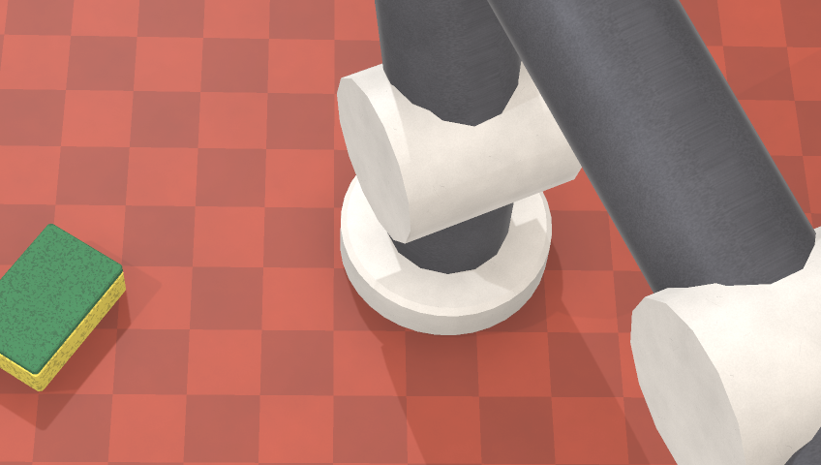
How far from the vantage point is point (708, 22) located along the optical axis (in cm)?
141.2

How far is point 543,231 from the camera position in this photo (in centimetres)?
127.3

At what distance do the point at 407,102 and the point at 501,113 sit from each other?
5.7cm

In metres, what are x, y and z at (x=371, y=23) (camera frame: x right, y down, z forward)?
(-0.029, -0.154, 1.396)

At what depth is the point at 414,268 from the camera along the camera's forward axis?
1253 millimetres

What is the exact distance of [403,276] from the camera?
4.099ft

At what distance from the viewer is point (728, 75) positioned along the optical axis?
1.389 metres

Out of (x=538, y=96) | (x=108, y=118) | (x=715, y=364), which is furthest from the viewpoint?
(x=108, y=118)

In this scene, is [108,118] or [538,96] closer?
[538,96]

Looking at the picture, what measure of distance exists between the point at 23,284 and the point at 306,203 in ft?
0.669

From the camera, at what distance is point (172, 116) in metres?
1.346

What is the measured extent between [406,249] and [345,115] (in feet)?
0.360

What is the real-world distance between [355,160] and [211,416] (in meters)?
0.192

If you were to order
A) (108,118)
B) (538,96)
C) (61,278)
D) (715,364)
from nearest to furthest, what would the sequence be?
(715,364) < (538,96) < (61,278) < (108,118)

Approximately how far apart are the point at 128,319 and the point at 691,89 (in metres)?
0.489

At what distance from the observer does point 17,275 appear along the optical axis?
1239 mm

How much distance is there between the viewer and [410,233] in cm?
114.6

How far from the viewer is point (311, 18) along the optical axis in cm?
139.5

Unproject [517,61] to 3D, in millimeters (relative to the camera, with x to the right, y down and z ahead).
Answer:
(64, -102, 1127)

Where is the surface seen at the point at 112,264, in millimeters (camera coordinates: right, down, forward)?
(-196, 21, 1246)

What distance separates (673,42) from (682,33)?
10mm

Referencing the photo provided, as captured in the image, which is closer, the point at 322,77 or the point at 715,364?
the point at 715,364

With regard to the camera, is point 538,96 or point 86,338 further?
point 86,338
